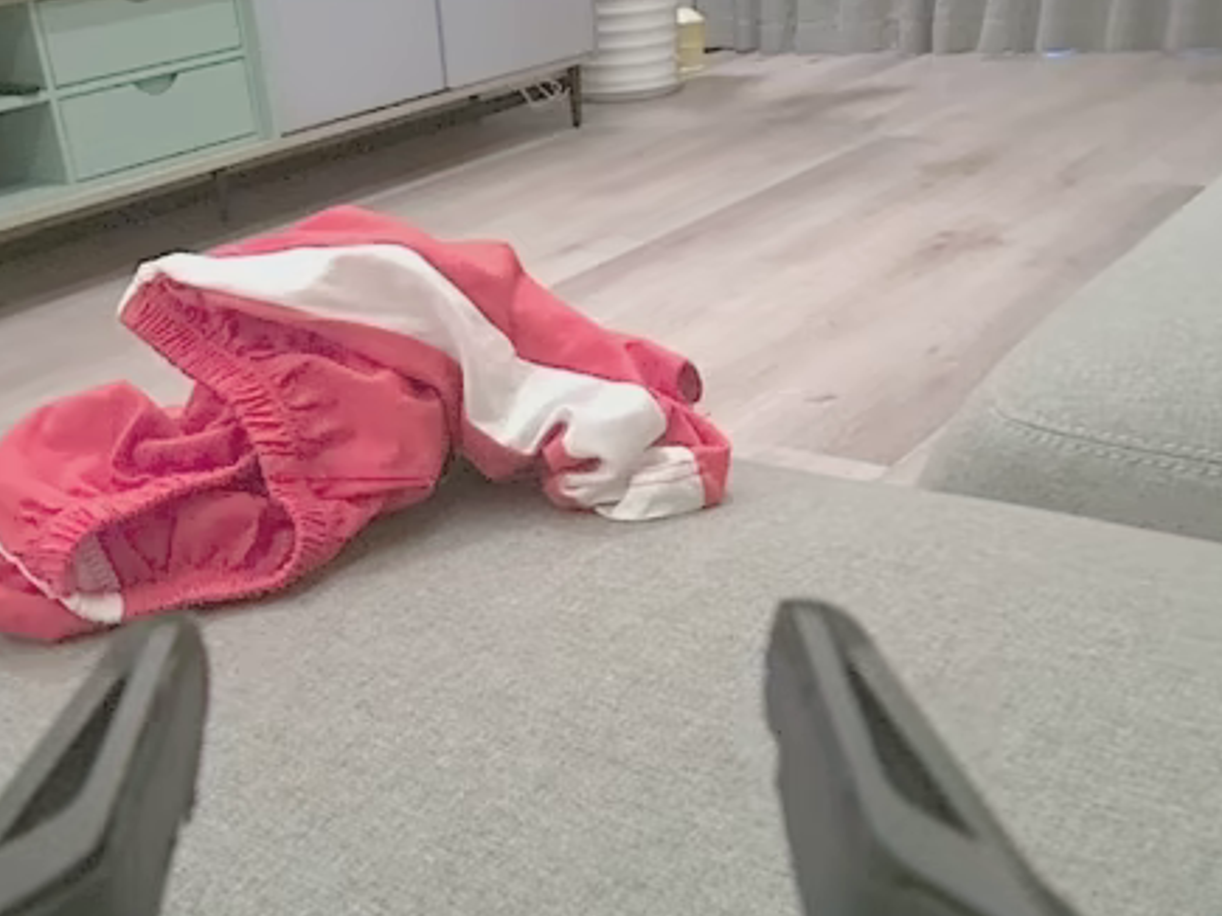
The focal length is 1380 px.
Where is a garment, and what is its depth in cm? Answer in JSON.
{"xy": [383, 349], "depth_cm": 46.0}
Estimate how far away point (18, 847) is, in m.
0.085
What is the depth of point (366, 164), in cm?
315.1
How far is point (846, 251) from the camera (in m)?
2.081
